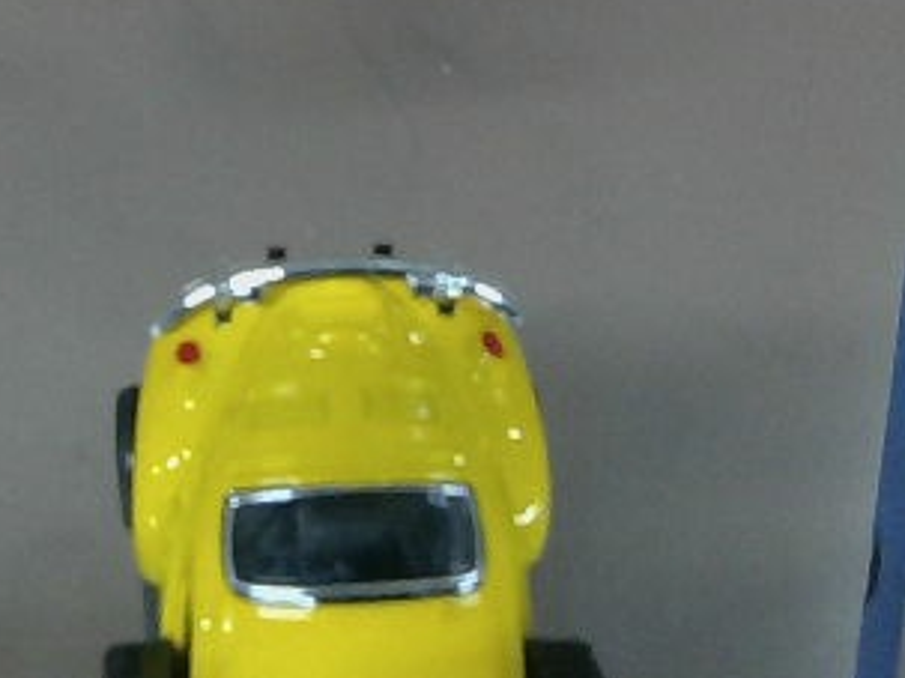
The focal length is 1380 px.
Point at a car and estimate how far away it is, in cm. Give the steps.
Pixel: (336, 473)
Opposite edges: (158, 603), (531, 592)
Size in the image = sqrt((531 - 158)^2 + (603 - 592)^2) = 373 px
True size: about 4.0 cm
Depth = focal length * true size / size in the image = 1380 * 4.0 / 373 = 14.8 cm
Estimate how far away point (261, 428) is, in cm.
14.4
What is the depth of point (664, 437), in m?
0.289
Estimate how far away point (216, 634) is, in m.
0.141
